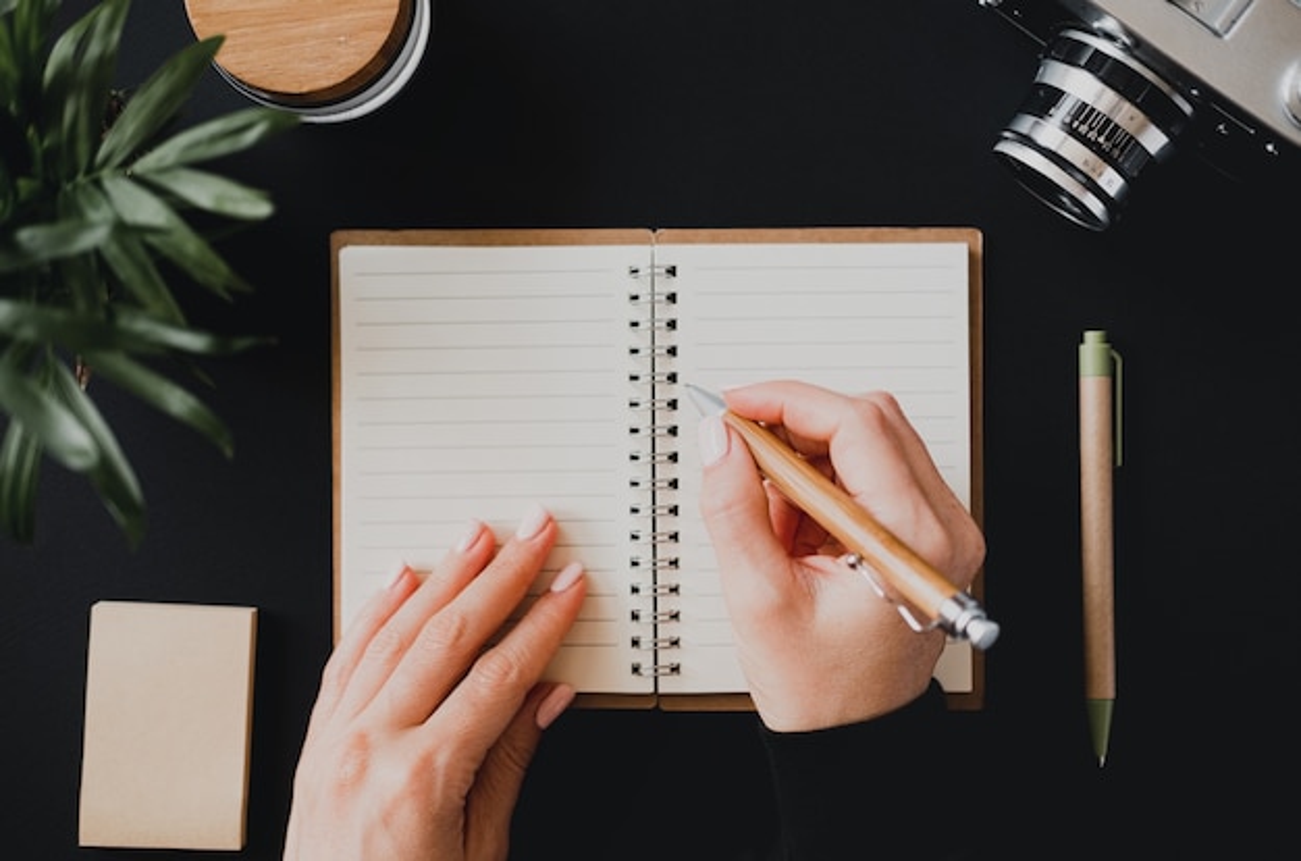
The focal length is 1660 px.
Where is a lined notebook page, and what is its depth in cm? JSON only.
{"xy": [826, 348], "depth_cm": 53.5}
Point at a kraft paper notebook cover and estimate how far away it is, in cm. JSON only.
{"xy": [618, 410], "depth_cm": 53.7}
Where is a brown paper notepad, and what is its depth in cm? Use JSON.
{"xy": [167, 726], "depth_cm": 53.5}
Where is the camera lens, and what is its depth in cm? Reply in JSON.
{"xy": [1090, 127], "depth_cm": 50.0}
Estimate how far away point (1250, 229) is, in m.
0.542
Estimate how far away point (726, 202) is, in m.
0.540
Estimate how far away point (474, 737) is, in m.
0.507
